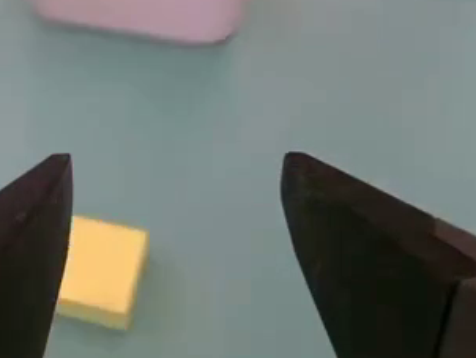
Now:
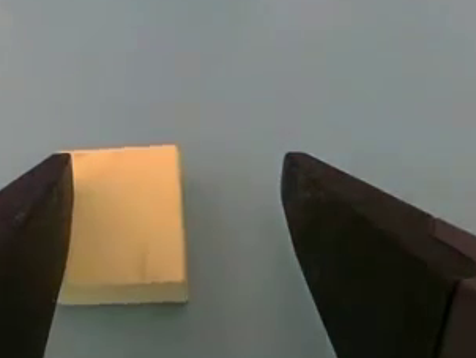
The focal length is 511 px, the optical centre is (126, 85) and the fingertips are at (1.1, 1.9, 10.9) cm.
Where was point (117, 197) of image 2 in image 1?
[91, 254]
